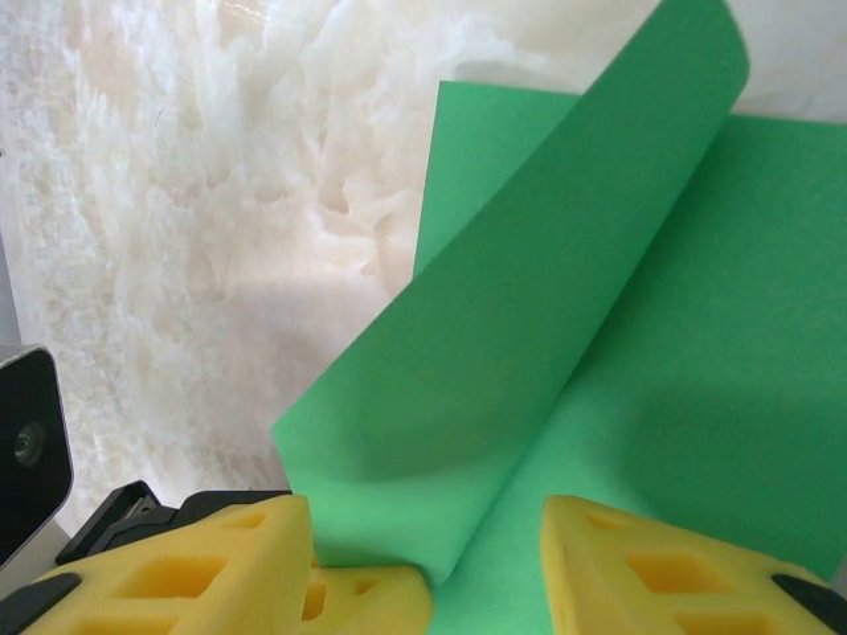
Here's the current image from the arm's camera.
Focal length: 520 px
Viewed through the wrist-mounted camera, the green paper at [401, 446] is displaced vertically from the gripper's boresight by 13 mm up.
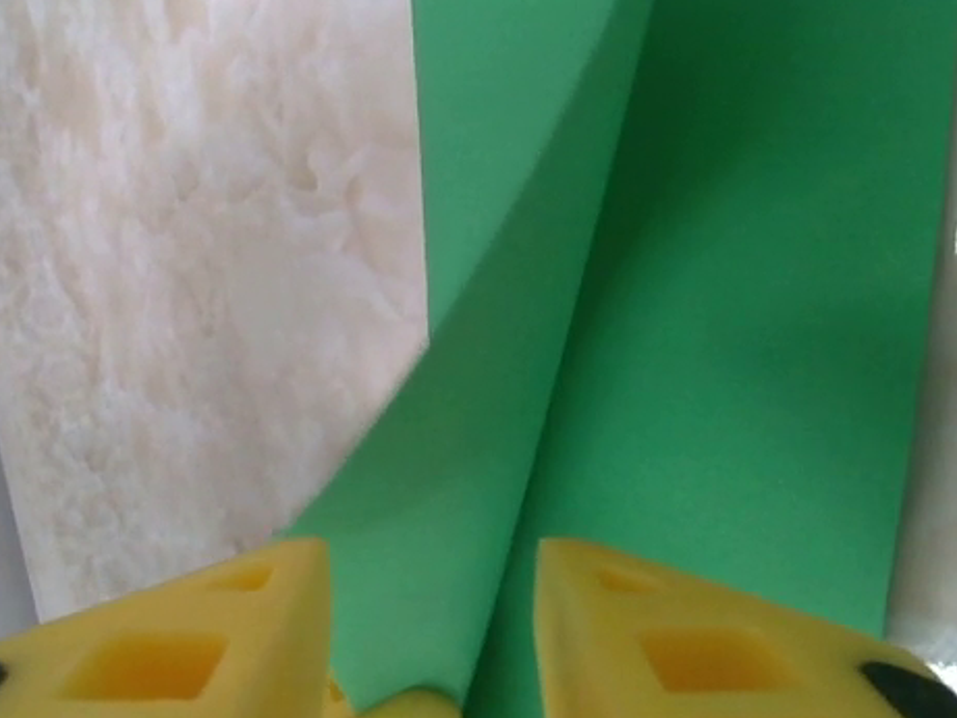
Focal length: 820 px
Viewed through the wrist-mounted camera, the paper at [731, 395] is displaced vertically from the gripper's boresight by 6 mm up.
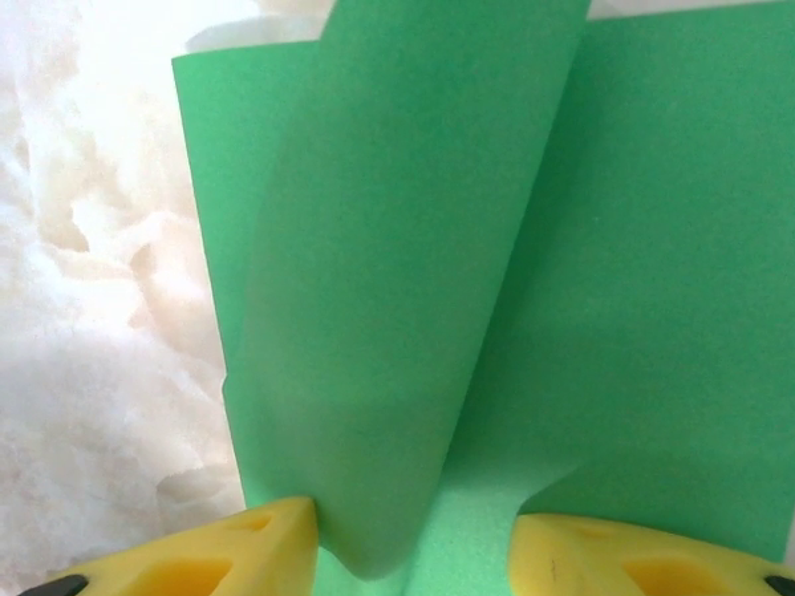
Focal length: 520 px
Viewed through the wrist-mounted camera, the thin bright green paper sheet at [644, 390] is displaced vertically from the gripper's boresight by 34 mm up.
